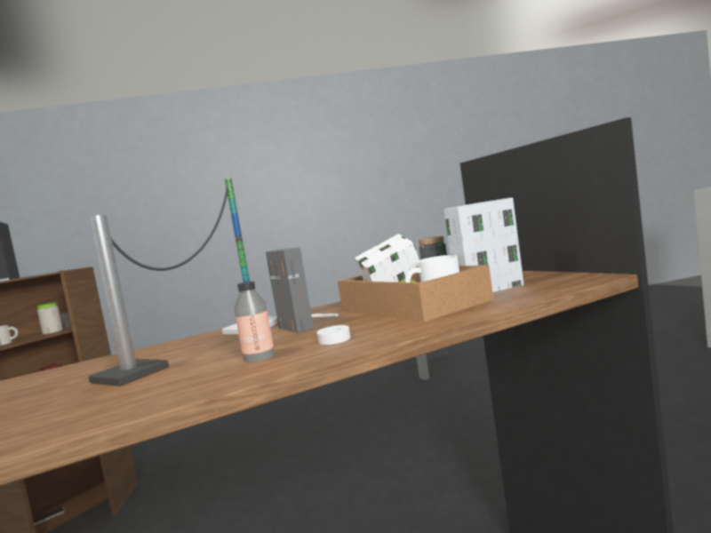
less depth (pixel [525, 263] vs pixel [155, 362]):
pixel [155, 362]
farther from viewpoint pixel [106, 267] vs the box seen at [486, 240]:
box seen at [486, 240]
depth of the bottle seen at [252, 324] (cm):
85
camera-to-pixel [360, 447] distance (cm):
253
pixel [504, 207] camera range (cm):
114
